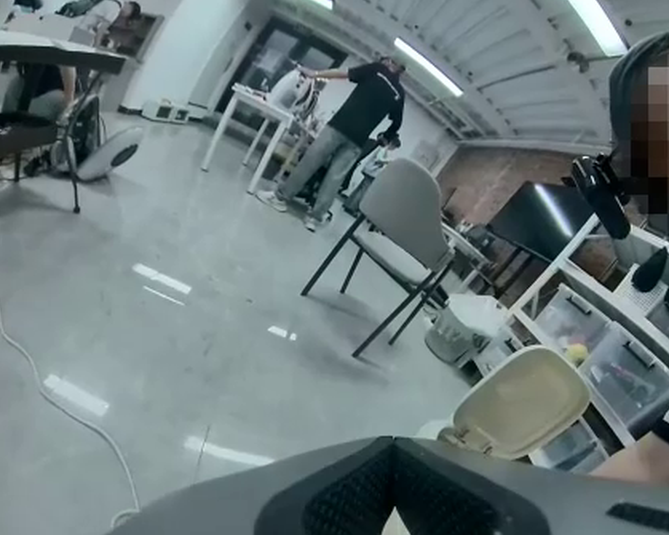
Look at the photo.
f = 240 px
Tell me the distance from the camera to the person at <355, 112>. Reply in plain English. The distance between the camera and the person at <355, 112> comes out to 1.90 m.
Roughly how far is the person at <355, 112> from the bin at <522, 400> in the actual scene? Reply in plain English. Straight-line distance, the person at <355, 112> to the bin at <522, 400>: 2.20 m.
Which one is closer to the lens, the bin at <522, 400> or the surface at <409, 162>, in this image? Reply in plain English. Between the bin at <522, 400> and the surface at <409, 162>, the one closer to the camera is the bin at <522, 400>.
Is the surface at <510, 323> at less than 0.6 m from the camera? no
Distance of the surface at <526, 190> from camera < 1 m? no
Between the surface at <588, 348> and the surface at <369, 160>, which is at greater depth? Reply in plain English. Ranking the surface at <588, 348> and the surface at <369, 160> by depth, the farther comes out as the surface at <369, 160>.
